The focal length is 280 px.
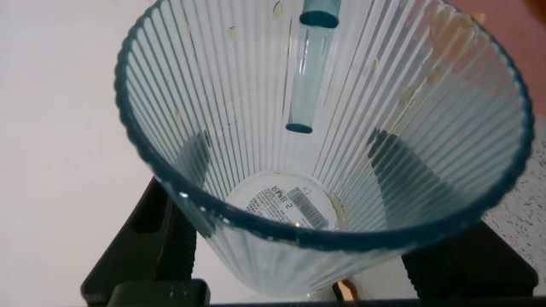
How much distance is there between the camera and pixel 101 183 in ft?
1.226

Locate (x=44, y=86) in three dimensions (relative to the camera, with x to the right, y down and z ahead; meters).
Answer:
(-0.265, -0.078, 0.324)

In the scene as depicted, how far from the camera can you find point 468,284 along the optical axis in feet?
0.212

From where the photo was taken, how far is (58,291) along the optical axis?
1.436 ft

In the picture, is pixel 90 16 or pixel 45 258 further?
pixel 45 258

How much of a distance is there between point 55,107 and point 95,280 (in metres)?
0.358

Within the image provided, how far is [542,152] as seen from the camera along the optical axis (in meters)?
0.185

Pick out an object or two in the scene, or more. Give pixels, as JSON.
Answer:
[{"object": "cup", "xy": [320, 136]}]

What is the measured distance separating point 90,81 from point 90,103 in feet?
0.090

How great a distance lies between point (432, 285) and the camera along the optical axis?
77 mm

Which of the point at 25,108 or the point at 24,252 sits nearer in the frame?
the point at 25,108

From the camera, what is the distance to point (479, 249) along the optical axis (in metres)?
0.071

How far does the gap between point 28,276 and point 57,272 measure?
42mm

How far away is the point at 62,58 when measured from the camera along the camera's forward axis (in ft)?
1.020

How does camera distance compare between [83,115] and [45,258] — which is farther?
[45,258]

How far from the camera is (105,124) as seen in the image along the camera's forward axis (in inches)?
13.55

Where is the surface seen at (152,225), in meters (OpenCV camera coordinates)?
(-0.033, 0.021, 0.078)

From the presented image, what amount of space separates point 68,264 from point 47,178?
5.84 inches
